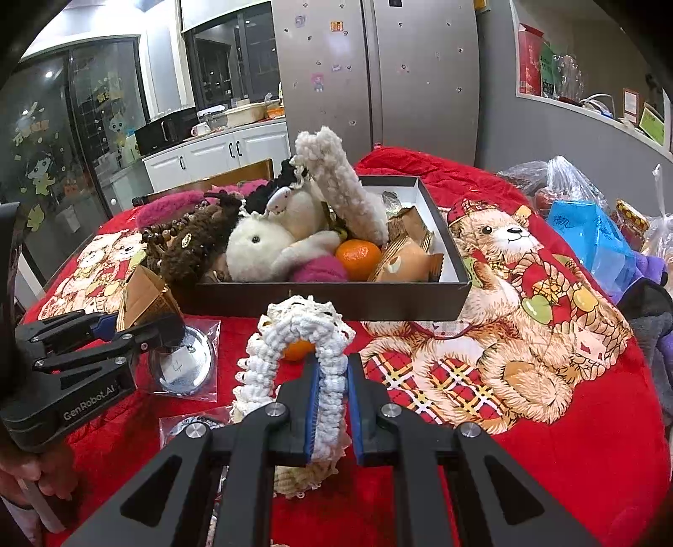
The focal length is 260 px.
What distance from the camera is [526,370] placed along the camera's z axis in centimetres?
14.3

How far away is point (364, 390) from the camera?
0.089m

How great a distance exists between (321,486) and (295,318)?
9.4cm

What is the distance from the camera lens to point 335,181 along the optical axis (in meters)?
0.175

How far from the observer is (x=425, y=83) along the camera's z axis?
2.583 feet

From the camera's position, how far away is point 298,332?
0.116 meters

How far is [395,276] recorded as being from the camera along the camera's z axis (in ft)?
0.568

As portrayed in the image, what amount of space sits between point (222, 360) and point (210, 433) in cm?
12.1

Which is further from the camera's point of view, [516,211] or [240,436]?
[516,211]

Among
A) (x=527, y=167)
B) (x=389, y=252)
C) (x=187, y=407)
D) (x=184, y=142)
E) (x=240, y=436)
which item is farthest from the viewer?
(x=184, y=142)

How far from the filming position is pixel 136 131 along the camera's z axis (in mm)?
1299

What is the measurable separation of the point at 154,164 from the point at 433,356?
2.239m

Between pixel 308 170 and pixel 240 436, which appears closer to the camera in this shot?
pixel 240 436

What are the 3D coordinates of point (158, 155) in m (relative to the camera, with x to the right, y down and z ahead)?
(-1.325, -1.036, 1.454)

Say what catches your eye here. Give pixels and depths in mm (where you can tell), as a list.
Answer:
- red cloth [547, 463]
- white crocheted scrunchie [332, 407]: 107 mm

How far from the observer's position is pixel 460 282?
0.177 meters

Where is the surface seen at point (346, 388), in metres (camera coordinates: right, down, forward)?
(0.007, 0.044, 0.111)

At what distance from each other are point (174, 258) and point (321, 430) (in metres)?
0.157
